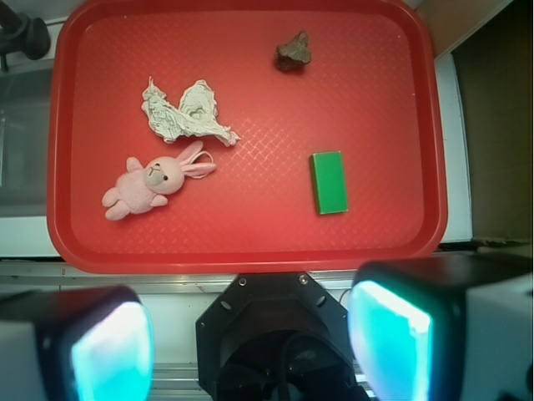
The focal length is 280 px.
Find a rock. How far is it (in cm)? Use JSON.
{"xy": [294, 52], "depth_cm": 26.5}
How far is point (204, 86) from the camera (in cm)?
27.9
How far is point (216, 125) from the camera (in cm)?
26.2
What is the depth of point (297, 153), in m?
0.289
